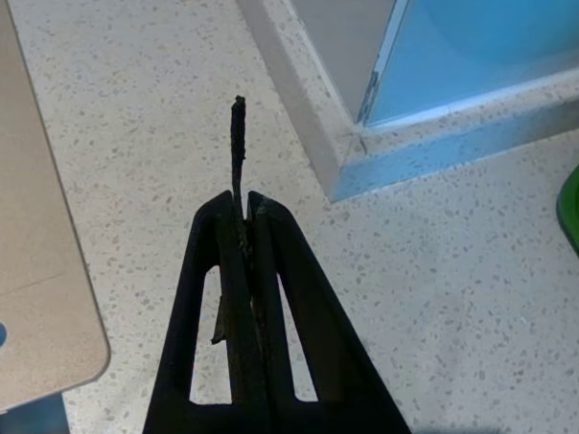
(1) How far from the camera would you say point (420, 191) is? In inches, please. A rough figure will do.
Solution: 15 inches
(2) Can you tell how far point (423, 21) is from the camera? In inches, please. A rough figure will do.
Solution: 11 inches
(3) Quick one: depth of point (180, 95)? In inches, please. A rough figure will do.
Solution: 16 inches
